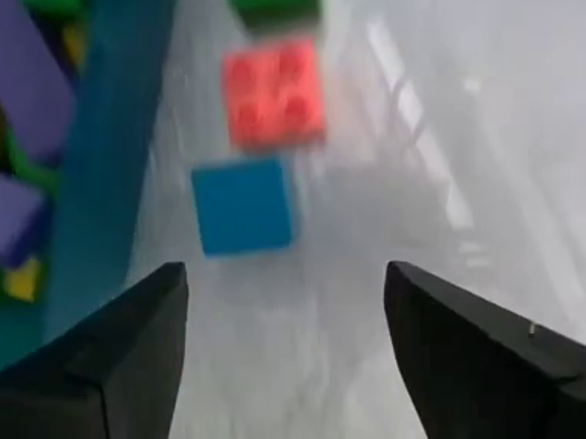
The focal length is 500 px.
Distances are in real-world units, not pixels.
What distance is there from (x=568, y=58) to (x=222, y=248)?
0.142m

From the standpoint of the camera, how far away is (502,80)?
0.631 feet

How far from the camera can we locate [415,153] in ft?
0.641

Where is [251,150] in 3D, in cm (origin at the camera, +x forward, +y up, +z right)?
(19.8, 2.7, -1.7)

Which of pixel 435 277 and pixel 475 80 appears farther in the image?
pixel 475 80

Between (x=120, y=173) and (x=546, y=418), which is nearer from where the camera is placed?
(x=546, y=418)

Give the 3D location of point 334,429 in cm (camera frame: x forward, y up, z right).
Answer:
(19.9, -8.1, 1.5)

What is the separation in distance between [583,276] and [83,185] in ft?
0.577

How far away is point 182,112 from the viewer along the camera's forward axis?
203 mm

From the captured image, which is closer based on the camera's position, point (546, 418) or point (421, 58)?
point (546, 418)

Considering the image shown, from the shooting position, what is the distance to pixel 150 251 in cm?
20.4

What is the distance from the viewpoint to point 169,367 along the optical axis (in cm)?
8.8

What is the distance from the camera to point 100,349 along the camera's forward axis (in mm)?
65

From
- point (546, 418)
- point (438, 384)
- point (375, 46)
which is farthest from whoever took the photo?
point (375, 46)

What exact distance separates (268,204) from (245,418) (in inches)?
3.63

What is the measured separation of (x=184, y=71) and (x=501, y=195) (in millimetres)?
132

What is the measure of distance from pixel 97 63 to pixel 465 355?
123 millimetres

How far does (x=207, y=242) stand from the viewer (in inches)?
6.73

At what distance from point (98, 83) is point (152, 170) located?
63 mm

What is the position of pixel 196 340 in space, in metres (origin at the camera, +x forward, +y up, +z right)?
(0.203, -0.050, -0.040)

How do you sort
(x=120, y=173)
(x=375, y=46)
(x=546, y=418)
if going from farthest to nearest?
(x=375, y=46)
(x=120, y=173)
(x=546, y=418)

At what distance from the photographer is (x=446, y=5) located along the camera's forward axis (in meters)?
0.194

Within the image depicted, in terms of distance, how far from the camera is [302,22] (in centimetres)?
19.2
